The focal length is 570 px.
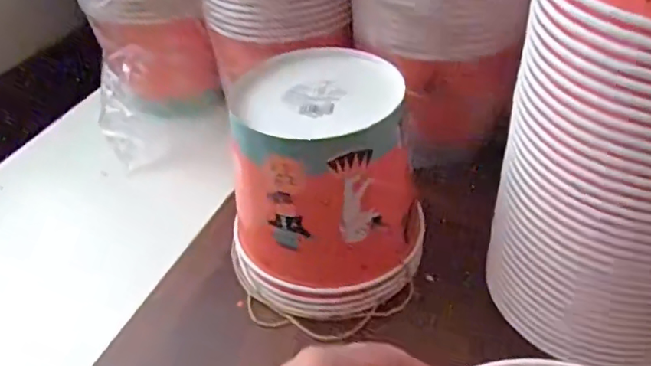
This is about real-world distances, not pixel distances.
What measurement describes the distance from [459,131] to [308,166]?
0.188m

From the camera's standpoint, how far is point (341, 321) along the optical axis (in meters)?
0.444

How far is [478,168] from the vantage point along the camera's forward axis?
51.7cm

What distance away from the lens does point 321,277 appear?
42.4 centimetres

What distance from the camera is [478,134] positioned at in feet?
1.682

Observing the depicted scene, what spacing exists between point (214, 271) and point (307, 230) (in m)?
0.141

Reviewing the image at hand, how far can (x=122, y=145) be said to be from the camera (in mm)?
621

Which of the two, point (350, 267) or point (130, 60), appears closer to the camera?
point (350, 267)

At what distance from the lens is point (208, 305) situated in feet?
1.627

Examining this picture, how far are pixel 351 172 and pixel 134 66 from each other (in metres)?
0.333

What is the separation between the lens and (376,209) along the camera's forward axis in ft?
1.345

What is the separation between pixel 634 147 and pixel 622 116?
0.069ft

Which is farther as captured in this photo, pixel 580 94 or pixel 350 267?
pixel 350 267

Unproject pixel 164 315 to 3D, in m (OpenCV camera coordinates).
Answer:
(-0.133, 0.110, 0.470)

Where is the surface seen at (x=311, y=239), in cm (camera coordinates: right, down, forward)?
(-1.0, 4.1, 41.3)

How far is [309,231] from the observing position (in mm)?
410

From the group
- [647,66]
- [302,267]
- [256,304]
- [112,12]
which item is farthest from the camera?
[112,12]

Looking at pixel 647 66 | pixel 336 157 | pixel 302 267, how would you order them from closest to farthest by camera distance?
pixel 647 66, pixel 336 157, pixel 302 267

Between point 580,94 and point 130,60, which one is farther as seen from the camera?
point 130,60

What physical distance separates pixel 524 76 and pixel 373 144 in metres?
0.106

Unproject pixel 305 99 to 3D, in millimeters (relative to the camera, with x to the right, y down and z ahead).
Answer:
(-15, -62, 425)

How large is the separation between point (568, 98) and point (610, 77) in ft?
0.086

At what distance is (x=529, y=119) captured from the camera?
37.9 cm
